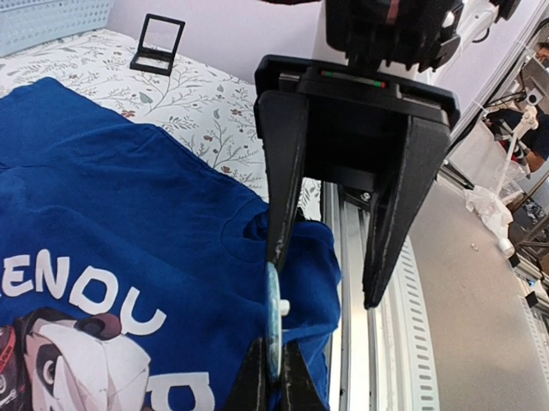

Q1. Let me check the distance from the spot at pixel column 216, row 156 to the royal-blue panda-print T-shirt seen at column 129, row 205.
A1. 140 millimeters

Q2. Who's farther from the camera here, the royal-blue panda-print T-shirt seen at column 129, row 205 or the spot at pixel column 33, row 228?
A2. the royal-blue panda-print T-shirt seen at column 129, row 205

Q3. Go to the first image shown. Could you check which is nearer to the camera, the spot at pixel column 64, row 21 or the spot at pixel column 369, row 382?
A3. the spot at pixel column 369, row 382

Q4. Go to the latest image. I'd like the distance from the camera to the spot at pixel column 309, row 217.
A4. 314 millimeters

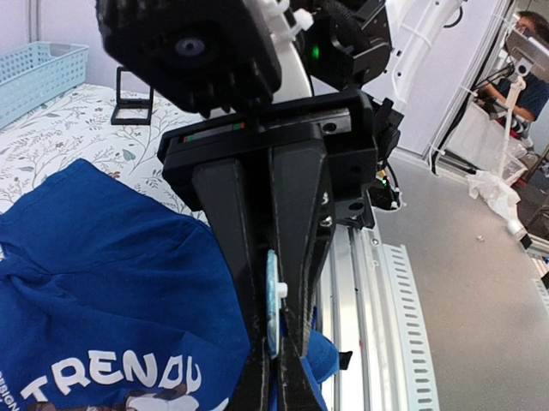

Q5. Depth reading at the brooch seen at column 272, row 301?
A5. 89 millimeters

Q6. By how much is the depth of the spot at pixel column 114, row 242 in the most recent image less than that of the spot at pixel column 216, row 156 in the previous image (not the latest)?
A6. 68 millimeters

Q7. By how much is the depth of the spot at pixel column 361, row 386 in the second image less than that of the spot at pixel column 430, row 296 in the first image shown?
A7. 87 millimeters

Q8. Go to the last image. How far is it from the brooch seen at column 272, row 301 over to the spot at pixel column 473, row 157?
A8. 842 millimeters

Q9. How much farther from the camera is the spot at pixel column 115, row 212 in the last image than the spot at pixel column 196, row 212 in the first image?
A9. 64 millimeters

